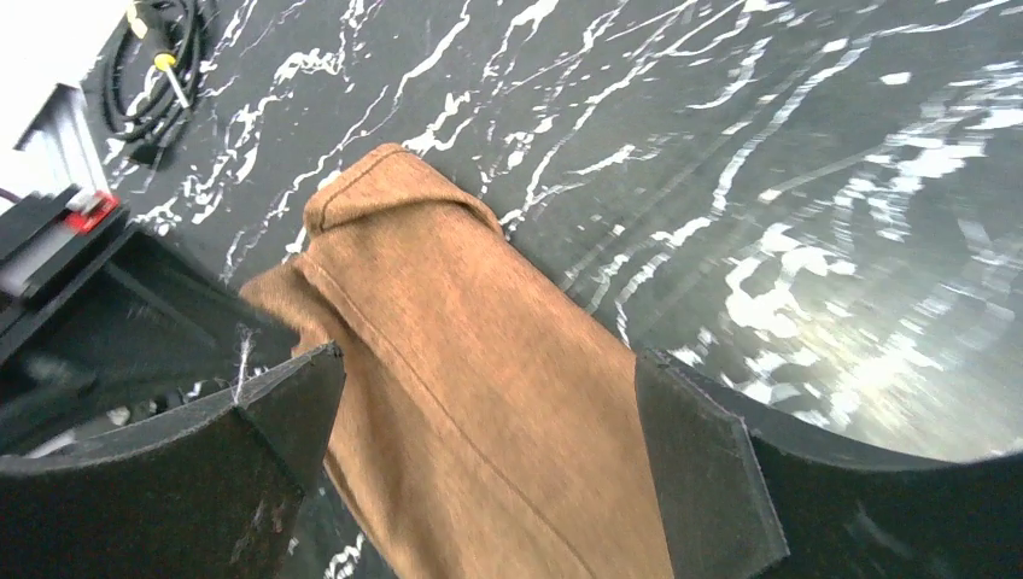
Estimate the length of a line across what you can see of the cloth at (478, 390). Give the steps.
Actual span ≈ 14.5 cm
Edge pixels: (335, 484), (590, 318)
Span in pixels = √((590 - 335)² + (484 - 318)²) = 304 px
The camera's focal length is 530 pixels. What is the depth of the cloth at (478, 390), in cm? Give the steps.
Depth = focal length · actual span / span in pixels = 530 · 14.5 / 304 = 25.3 cm
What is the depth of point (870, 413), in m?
0.186
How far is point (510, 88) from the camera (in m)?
0.278
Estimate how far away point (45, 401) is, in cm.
16.2
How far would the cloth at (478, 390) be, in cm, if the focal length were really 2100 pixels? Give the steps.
Depth = focal length · actual span / span in pixels = 2100 · 14.5 / 304 = 100.2 cm
